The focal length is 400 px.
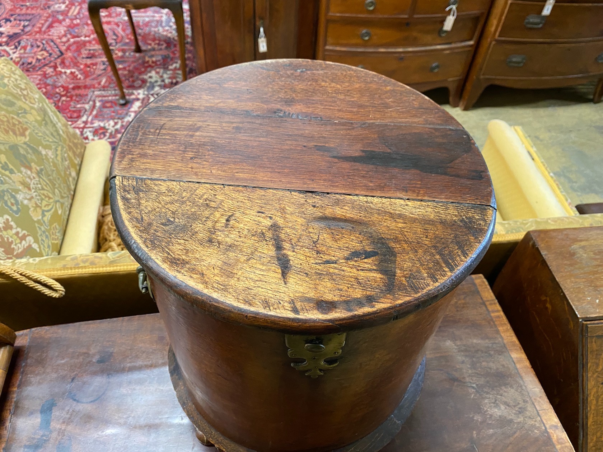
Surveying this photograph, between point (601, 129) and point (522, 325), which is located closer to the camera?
point (522, 325)

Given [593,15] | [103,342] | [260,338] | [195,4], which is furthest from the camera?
[593,15]

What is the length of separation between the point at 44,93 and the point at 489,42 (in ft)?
10.2

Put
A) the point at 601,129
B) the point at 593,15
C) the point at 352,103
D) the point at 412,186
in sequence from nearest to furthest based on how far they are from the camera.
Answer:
the point at 412,186, the point at 352,103, the point at 593,15, the point at 601,129

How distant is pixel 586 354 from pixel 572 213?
26.6 inches

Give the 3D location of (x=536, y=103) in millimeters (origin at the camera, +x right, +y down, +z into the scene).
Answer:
(1918, -1005, 3248)

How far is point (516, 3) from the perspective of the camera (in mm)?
2459

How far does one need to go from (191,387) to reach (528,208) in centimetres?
141

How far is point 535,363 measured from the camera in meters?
1.34

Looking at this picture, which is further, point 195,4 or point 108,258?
point 195,4

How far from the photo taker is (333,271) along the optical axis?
2.14ft

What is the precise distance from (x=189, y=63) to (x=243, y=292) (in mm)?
3074

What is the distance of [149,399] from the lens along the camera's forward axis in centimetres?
117

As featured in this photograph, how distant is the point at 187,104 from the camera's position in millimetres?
964

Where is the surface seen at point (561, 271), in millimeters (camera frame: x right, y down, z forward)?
(769, 136, 1177)

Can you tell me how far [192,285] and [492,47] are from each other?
2.84 m

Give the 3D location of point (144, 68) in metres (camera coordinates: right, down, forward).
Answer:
(-1.24, -1.25, 3.15)

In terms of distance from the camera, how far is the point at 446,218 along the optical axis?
0.74 metres

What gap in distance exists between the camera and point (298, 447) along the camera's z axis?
954 mm

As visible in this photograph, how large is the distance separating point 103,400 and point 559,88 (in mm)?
3986

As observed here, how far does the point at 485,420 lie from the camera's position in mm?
1162

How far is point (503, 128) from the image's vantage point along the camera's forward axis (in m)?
1.87

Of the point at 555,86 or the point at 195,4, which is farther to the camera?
the point at 555,86
